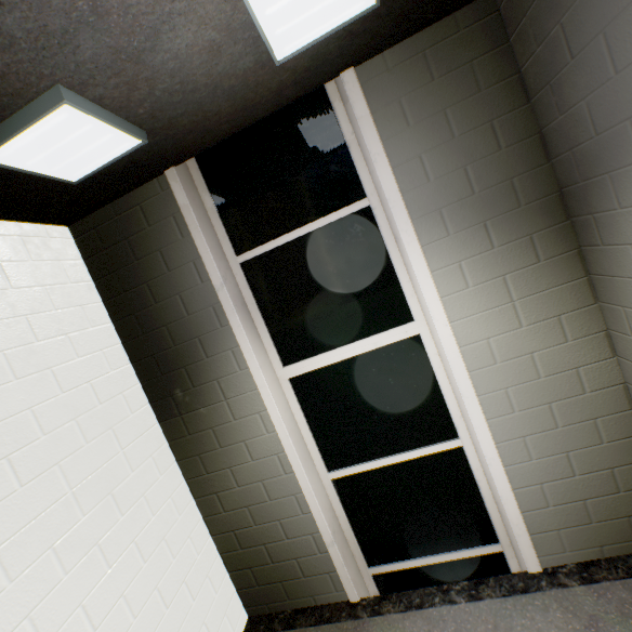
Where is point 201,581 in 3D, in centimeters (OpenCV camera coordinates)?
(-83, 192, 249)

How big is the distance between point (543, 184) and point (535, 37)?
69 cm

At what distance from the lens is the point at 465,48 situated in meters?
1.90

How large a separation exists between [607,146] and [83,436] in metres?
3.03

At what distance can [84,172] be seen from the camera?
70.7 inches

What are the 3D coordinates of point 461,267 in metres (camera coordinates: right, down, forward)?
(0.87, -0.29, 2.10)

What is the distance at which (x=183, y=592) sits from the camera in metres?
2.31

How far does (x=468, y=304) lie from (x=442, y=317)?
0.56 feet

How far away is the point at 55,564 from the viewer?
1668mm

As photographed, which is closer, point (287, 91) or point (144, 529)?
point (287, 91)

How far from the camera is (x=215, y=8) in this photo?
4.03 ft

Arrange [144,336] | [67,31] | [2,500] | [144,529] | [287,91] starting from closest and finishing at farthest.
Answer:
[67,31], [2,500], [287,91], [144,529], [144,336]

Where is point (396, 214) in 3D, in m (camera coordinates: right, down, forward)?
(0.48, -0.60, 2.08)

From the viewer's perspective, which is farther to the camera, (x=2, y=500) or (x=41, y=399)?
(x=41, y=399)

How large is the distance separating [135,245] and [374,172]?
1699mm

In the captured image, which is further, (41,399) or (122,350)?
(122,350)

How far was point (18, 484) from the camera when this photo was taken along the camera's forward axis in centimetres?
164

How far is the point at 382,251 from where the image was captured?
2.33 metres

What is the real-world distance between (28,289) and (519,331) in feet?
9.70

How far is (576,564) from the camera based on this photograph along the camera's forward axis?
2.29 meters

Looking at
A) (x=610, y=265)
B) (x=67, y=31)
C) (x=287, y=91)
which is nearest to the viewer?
(x=67, y=31)

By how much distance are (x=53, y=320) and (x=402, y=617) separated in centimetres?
299

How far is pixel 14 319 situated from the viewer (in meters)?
1.88
